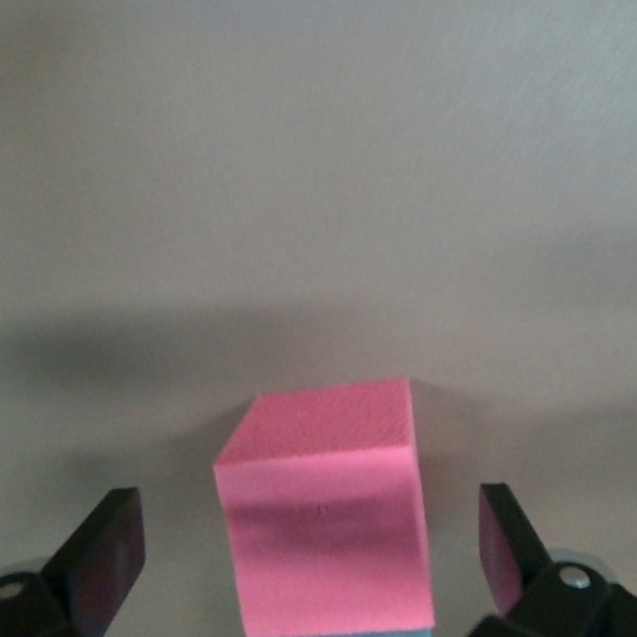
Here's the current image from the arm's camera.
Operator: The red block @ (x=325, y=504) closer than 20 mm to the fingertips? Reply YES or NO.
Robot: YES
